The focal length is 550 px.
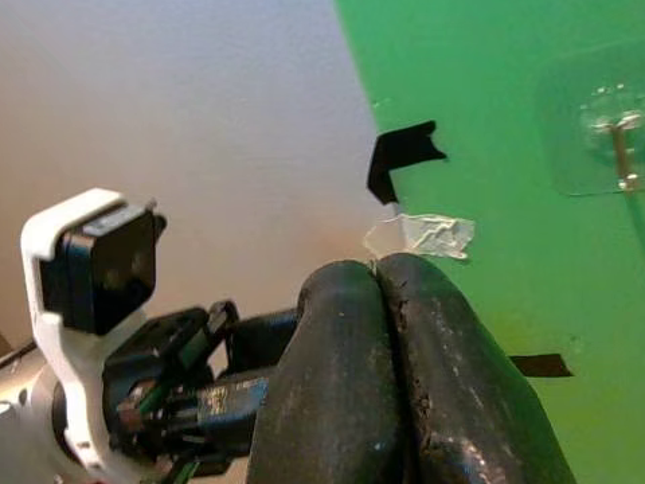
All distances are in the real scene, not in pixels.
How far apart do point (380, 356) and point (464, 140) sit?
17.2 centimetres

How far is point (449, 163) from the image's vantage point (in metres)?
0.23

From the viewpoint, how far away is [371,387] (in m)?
0.06

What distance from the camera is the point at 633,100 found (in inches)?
7.06

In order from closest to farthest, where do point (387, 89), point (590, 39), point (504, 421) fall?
point (504, 421)
point (590, 39)
point (387, 89)

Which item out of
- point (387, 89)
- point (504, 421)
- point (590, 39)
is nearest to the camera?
point (504, 421)

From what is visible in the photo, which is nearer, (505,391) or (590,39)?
(505,391)

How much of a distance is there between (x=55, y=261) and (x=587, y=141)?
7.58 inches

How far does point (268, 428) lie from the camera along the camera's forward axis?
0.06 meters

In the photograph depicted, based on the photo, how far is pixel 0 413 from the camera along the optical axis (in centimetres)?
22.5

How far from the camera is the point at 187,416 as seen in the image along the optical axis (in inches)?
7.32

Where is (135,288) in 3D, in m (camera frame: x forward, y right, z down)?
(0.209, -0.072, 0.017)

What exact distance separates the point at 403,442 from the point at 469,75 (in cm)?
17.4

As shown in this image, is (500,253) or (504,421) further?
(500,253)

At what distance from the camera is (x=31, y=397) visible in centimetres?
22.6

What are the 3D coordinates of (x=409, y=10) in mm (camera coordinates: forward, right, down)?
(204, 33, -89)

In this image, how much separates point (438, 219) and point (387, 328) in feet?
0.60

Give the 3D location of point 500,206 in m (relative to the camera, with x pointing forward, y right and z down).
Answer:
(0.226, 0.075, -0.015)

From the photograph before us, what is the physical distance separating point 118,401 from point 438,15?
185 mm

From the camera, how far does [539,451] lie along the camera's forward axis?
6.2 centimetres

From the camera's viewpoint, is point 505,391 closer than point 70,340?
Yes

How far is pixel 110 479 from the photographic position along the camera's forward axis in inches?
8.13

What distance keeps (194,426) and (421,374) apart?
0.14 meters
